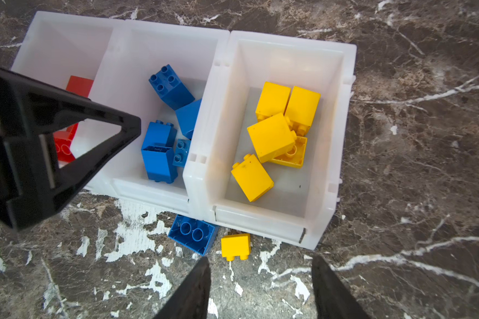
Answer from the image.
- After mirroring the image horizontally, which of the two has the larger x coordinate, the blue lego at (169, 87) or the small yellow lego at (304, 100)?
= the blue lego
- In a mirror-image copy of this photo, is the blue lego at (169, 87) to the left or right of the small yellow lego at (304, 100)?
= right
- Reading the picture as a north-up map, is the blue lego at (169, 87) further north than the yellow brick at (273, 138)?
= yes
